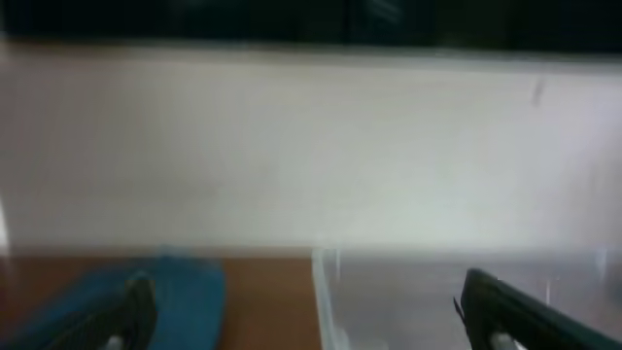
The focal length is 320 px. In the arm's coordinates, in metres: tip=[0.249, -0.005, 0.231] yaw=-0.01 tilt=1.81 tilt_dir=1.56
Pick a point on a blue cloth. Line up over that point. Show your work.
Blue cloth: pixel (189, 278)
Where the gripper would land: below the image
Error right in the image ≈ -0.162 m
Error up in the image ≈ 0.312 m
Image right, in the arm's axes = (cos(yaw), sin(yaw)) = (cos(-0.01), sin(-0.01)) = (1.000, -0.010)
Image up, in the arm's axes = (-sin(yaw), cos(yaw)) = (0.010, 1.000)
Move = error right × image right + error up × image up = -0.162 × (1.000, -0.010) + 0.312 × (0.010, 1.000) = (-0.159, 0.314) m
New position = tip + move = (0.249, -0.005) + (-0.159, 0.314) = (0.090, 0.309) m
Length of the move = √((-0.159)² + 0.314²) = 0.352 m
Lined up before moving (within 0.02 m)? 0.352 ≥ 0.02, so no
